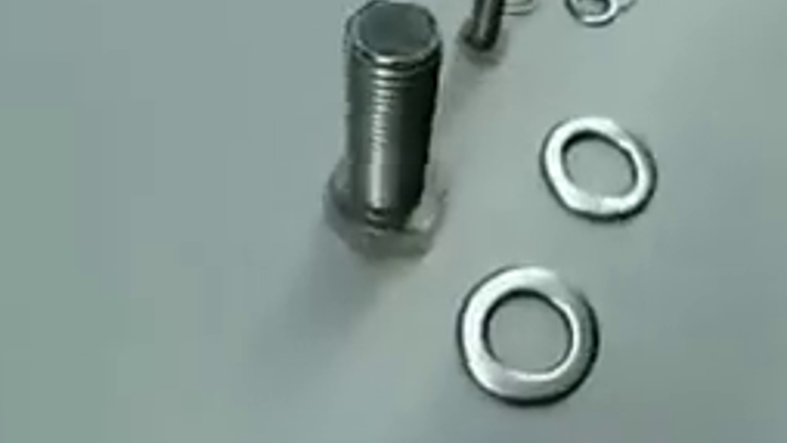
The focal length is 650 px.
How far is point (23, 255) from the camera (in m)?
0.164
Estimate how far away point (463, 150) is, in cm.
18.8
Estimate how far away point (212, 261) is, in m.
0.167
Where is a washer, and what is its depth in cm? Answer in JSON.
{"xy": [512, 385], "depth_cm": 15.5}
